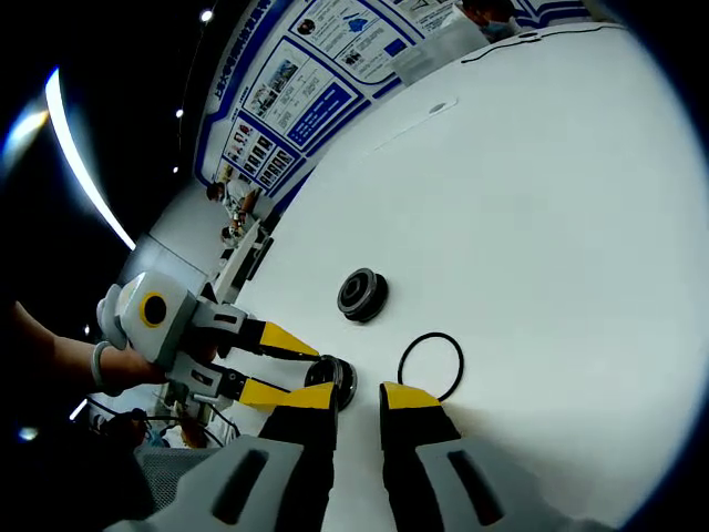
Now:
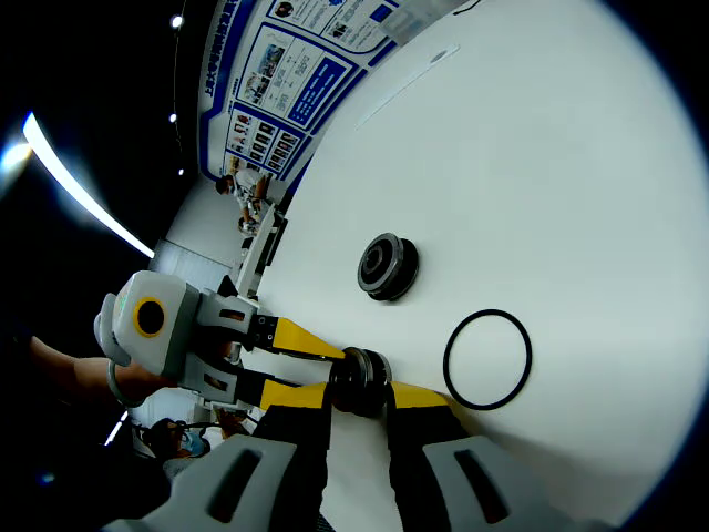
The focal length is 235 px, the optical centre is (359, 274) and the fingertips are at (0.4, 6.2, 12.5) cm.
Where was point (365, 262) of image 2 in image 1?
[344, 289]
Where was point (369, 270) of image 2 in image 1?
[347, 296]
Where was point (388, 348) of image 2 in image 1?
[355, 359]
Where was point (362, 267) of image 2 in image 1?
[342, 293]
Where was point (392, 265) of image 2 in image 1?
[366, 294]
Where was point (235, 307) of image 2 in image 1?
[228, 312]
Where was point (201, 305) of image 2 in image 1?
[197, 309]
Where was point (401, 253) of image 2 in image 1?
[374, 285]
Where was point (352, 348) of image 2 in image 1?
[328, 356]
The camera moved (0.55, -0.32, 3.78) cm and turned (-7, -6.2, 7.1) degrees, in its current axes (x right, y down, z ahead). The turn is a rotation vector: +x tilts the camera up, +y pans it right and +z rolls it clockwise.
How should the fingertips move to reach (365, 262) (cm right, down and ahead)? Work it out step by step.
Match in image 1: (344, 289)
Lens distortion: small
With the camera's turn undone = (344, 289) rotated by (7, 6.2, -7.1) degrees = (370, 260)
Shift in x = 370 - 365 = 5 px, too small to triangulate
Estimated depth ≈ 15.7 cm
Right of the camera = (x - centre x) · depth / focal length = (365 - 359) · 15.7 / 235 = 0.4 cm
Down from the camera = (y - centre y) · depth / focal length = (262 - 274) · 15.7 / 235 = -0.8 cm
Offset = (right, down, depth) - fingertips = (0.4, -0.8, 15.7) - (0.4, 6.2, 12.5) = (0.0, -7.0, 3.2) cm
Between the fingers? no
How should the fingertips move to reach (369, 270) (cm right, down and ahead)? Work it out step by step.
Match in image 1: (347, 296)
Lens distortion: small
With the camera's turn undone = (347, 296) rotated by (7, 6.2, -7.1) degrees = (373, 267)
Shift in x = 373 - 369 = 4 px, too small to triangulate
Estimated depth ≈ 14.7 cm
Right of the camera = (x - centre x) · depth / focal length = (369 - 359) · 14.7 / 235 = 0.6 cm
Down from the camera = (y - centre y) · depth / focal length = (270 - 274) · 14.7 / 235 = -0.3 cm
Offset = (right, down, depth) - fingertips = (0.6, -0.3, 14.7) - (0.4, 6.2, 12.5) = (0.2, -6.5, 2.2) cm
Between the fingers? no
